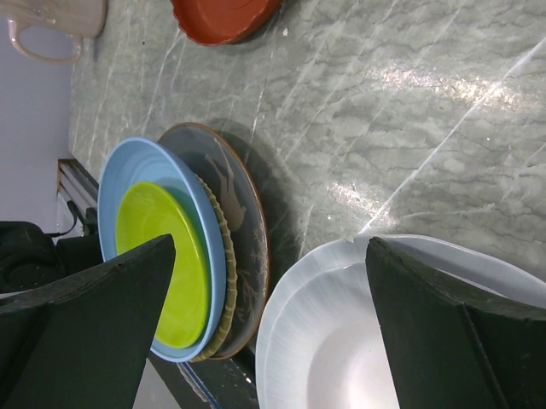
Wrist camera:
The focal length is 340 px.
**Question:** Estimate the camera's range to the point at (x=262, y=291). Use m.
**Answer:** About 0.245 m.

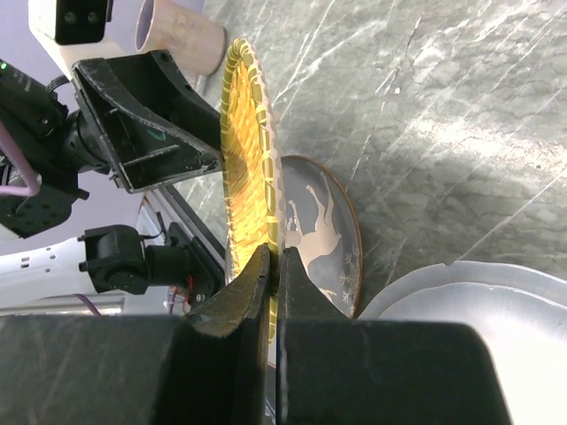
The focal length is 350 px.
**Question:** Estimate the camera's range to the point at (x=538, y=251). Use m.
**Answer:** About 0.206 m.

